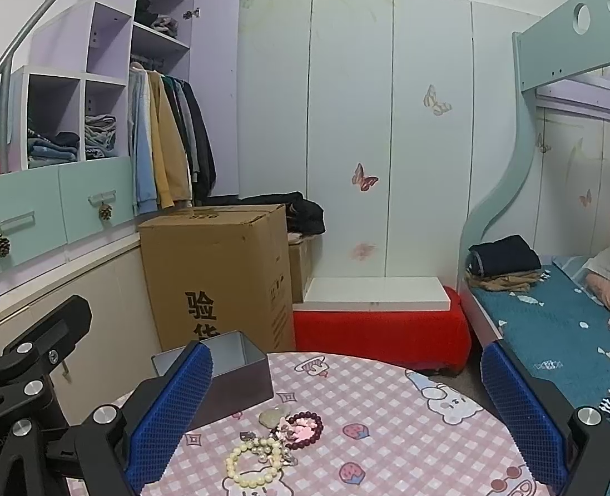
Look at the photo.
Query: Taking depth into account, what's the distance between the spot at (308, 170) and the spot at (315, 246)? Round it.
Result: 38 centimeters
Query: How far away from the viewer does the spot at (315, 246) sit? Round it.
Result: 175 centimeters
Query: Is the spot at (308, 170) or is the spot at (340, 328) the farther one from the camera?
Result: the spot at (308, 170)
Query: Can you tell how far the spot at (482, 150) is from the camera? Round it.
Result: 147 centimeters
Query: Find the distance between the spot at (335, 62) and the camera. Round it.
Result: 148 centimeters
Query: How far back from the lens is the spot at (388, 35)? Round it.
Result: 140 centimeters
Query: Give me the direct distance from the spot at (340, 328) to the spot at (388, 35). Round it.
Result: 139 centimeters
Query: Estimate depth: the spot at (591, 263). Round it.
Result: 117 centimeters
